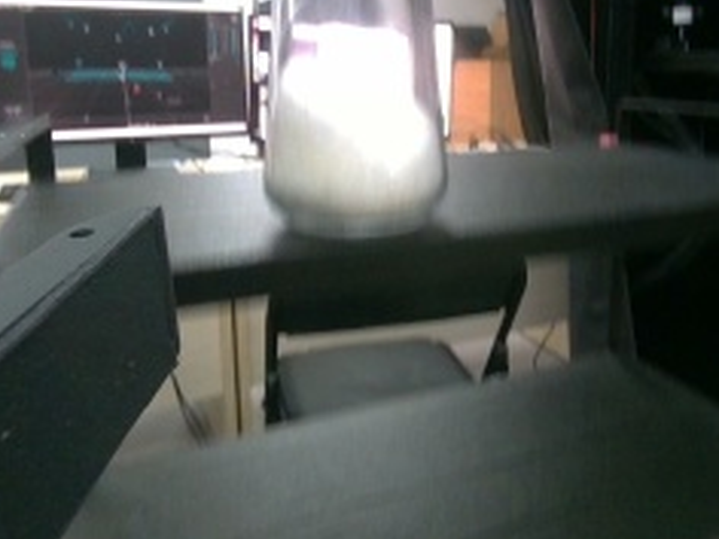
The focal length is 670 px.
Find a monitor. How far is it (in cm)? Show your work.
Pixel: (129, 68)
Opposite edges: (111, 138), (116, 1)
Span in the image = √((116 - 111)² + (138 - 1)²) = 137 px
Actual span ≈ 34.0 cm
Distance from the camera = focal length × actual span / span in the image = 670 × 34.0 / 137 = 166.3 cm
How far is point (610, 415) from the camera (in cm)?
41.9
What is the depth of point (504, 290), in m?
1.134
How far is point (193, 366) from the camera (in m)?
1.469
